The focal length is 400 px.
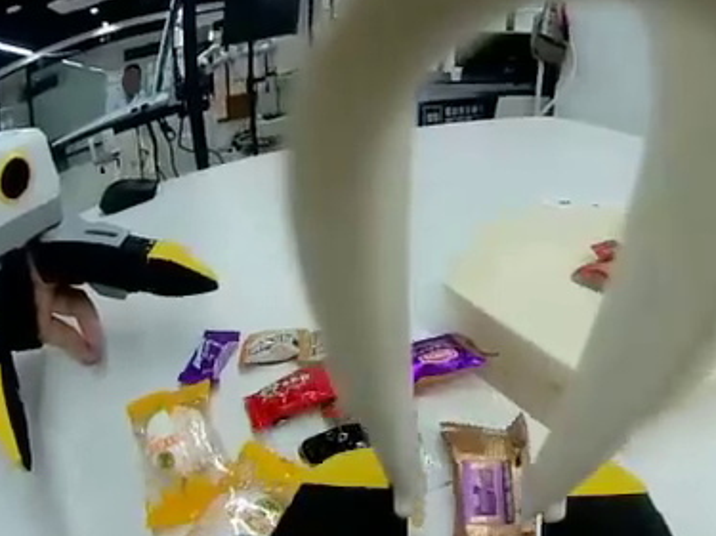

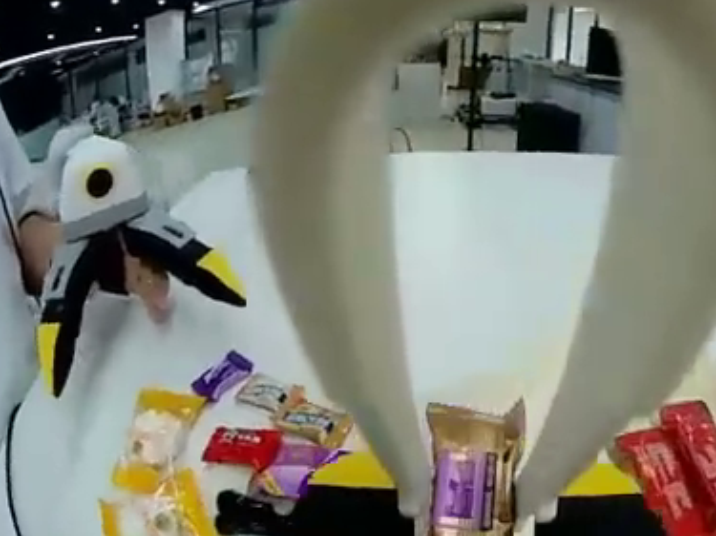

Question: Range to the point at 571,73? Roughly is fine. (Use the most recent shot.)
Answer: ~2368 mm

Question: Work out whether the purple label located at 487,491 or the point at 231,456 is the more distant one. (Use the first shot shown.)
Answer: The point at 231,456

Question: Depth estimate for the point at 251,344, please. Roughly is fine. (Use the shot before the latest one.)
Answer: ~225 mm

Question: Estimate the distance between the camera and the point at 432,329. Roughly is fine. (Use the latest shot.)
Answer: ~279 mm

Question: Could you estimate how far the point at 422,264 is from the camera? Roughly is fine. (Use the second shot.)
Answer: ~353 mm

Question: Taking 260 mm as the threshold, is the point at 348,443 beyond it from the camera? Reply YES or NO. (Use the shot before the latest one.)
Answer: NO

